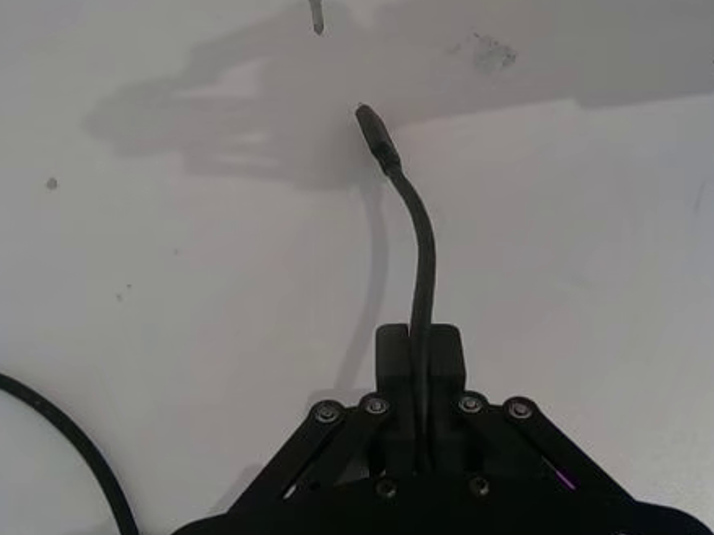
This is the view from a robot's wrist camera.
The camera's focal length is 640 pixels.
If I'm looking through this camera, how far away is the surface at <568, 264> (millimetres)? Around 249 mm
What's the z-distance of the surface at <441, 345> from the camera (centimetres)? Around 15.6 cm
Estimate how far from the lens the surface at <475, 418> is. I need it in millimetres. Around 136 mm
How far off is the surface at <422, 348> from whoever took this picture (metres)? Around 0.155 m
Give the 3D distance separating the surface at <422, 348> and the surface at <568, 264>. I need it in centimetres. Around 11.8 cm
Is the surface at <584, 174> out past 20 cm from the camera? Yes
